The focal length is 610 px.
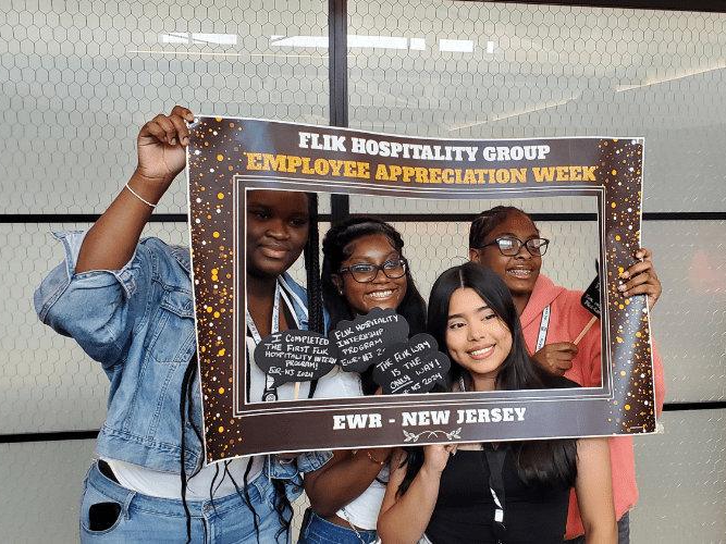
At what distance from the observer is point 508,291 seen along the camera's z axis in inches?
56.4

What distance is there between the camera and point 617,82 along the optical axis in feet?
7.03

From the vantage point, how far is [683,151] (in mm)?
2194

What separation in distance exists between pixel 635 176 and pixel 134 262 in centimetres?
114

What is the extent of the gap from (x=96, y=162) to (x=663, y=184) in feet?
6.45

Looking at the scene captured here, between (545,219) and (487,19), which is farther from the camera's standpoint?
(487,19)

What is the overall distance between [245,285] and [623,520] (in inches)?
48.5

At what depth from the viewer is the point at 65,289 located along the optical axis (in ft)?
3.91

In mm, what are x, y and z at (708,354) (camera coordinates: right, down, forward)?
(1325, 316, 2286)

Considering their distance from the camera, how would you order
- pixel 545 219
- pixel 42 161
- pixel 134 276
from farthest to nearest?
pixel 42 161 > pixel 545 219 > pixel 134 276

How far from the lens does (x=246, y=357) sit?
1321 mm

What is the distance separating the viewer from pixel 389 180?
1.38m

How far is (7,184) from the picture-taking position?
6.38 ft

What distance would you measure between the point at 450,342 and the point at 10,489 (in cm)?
164

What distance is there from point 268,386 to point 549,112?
1420mm

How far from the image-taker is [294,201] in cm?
134

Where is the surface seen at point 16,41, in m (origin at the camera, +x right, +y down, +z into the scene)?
(-1.06, -0.71, 1.91)

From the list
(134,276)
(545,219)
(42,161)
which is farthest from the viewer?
(42,161)

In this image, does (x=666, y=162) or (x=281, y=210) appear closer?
(x=281, y=210)

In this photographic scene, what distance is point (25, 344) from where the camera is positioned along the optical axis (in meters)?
2.01

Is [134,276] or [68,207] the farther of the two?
[68,207]

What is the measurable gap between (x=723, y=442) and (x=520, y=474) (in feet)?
4.54

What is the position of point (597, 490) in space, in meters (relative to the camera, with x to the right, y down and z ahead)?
(0.56, 0.53, 1.44)
